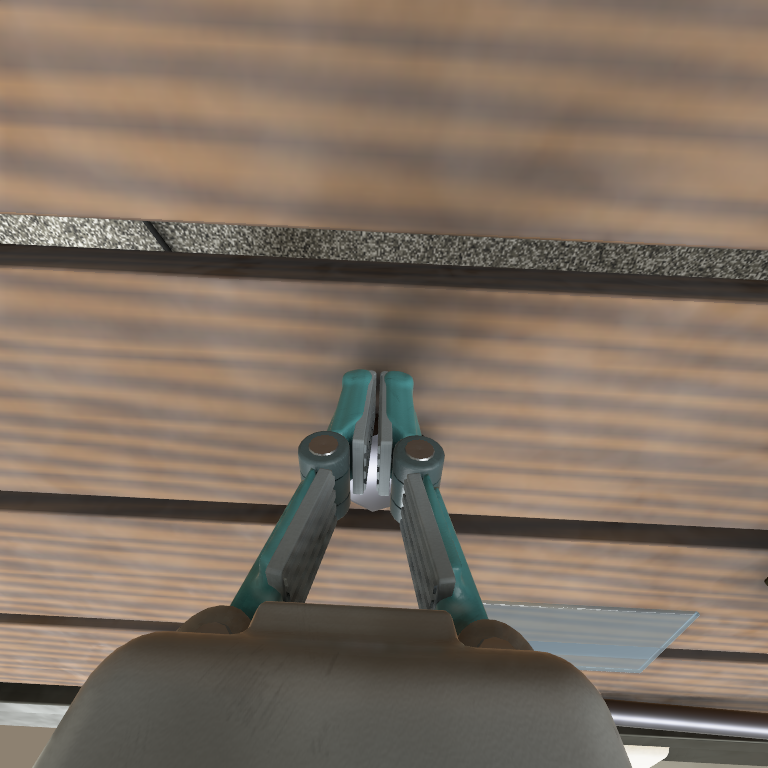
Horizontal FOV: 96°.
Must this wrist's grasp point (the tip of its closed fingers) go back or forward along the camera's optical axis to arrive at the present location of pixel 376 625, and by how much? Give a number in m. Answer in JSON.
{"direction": "back", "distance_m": 0.082}

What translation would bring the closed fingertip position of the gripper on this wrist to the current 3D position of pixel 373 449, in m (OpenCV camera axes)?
(-0.002, 0.017, 0.015)

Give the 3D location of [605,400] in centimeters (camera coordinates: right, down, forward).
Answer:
(10.0, 0.7, 15.7)

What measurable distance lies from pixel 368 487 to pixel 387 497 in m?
0.011

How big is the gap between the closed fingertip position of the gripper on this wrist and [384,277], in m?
0.055

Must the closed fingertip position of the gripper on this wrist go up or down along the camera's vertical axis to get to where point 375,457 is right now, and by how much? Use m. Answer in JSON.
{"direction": "down", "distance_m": 0.020}

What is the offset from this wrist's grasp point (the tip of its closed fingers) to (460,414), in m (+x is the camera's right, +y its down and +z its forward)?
(0.039, 0.002, 0.028)

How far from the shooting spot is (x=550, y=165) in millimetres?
111

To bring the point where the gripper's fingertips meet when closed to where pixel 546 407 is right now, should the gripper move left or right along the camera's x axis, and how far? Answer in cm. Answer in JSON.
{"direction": "right", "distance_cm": 7.8}

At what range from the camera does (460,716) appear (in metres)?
0.042

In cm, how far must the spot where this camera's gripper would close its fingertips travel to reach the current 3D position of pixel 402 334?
3.5

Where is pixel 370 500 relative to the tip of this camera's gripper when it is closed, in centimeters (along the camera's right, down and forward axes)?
(-0.3, 4.3, 2.8)

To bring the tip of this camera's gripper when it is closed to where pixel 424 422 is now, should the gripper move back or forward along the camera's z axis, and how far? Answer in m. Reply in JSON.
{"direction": "forward", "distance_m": 0.031}

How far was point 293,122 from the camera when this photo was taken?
0.107 meters

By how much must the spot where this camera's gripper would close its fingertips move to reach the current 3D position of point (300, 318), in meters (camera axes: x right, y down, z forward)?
(-0.031, -0.039, 0.005)

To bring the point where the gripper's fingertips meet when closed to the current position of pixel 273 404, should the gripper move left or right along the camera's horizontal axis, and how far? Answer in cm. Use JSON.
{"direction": "left", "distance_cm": 4.9}

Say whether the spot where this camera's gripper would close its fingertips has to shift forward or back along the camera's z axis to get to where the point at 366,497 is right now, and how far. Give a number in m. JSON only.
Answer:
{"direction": "forward", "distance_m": 0.027}

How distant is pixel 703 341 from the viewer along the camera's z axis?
5.55 inches

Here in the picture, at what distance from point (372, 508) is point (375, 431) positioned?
41 mm
